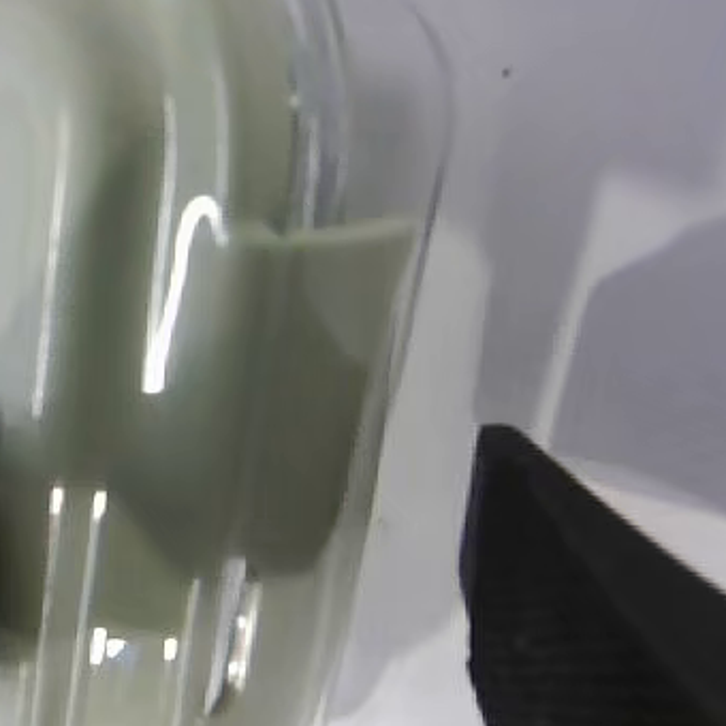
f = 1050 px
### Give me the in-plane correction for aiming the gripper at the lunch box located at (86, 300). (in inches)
left by 0.4, then up by 1.3

